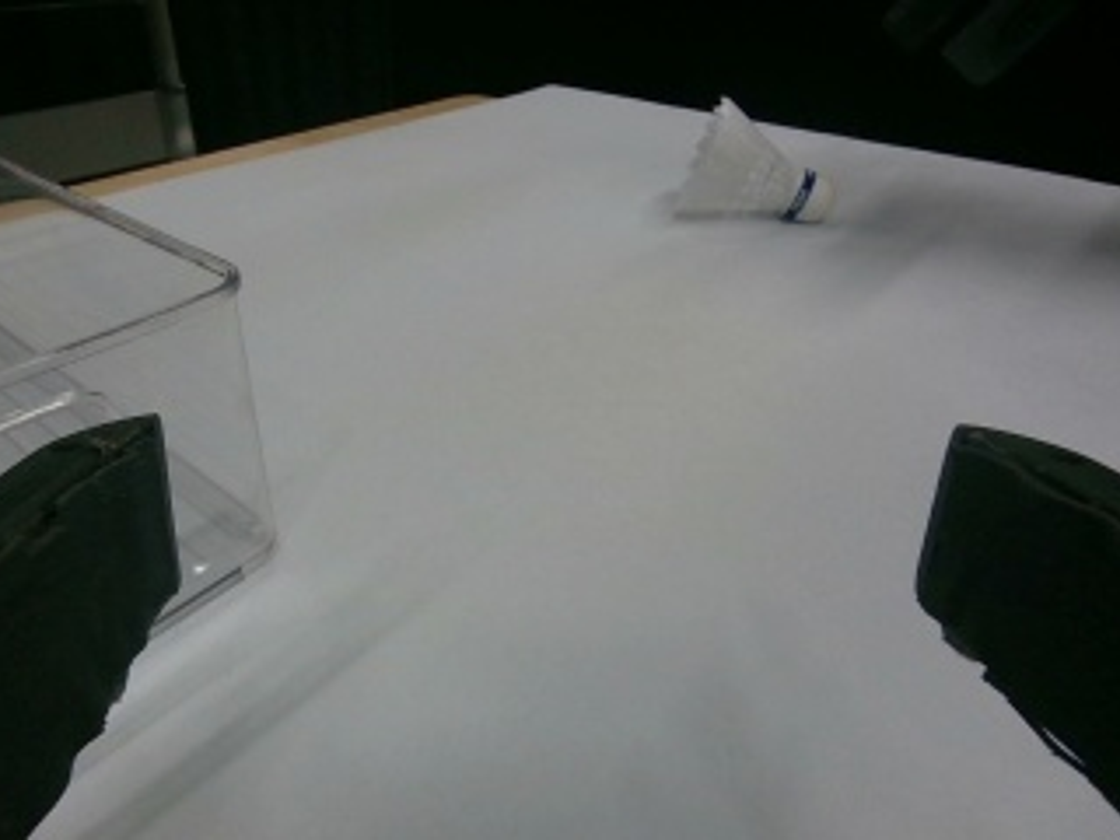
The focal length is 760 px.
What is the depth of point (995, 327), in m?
0.32
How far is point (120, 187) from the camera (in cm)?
47.8
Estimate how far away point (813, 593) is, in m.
0.20
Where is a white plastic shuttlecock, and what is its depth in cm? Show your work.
Location: (747, 183)
Edges: (699, 154), (827, 211)
Size in the image = sqrt((827 - 699)^2 + (211 - 154)^2) = 140 px
True size ≈ 7.6 cm
Distance = focal length * true size / size in the image = 760 * 7.6 / 140 = 41.3 cm
